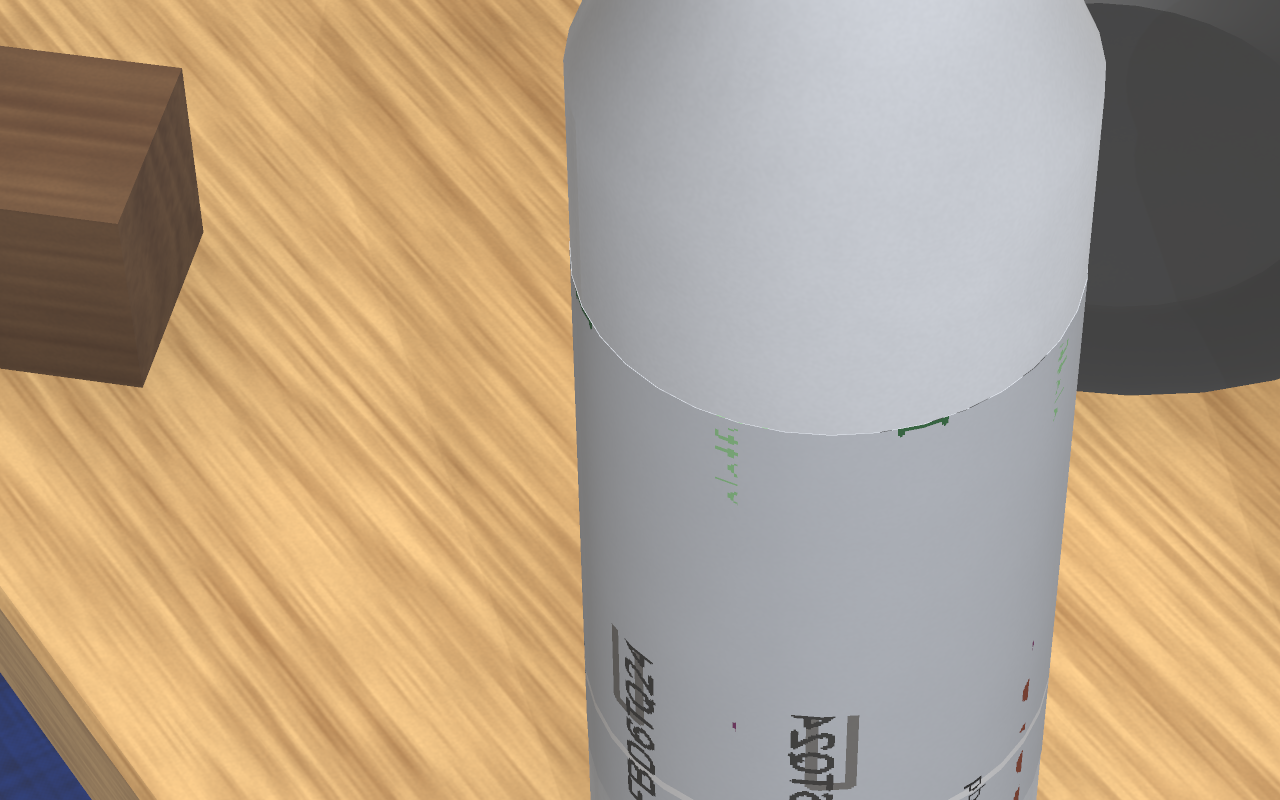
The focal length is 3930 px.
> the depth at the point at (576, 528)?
29.1 in or so.
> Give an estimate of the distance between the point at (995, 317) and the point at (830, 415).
Best guess: 1.1 in.
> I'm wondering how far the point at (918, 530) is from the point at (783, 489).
I get 0.9 in.
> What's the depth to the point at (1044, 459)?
22.8 in.
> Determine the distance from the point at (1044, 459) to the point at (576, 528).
About 7.0 in, straight-line.
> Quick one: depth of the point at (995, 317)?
It's roughly 21.4 in from the lens.
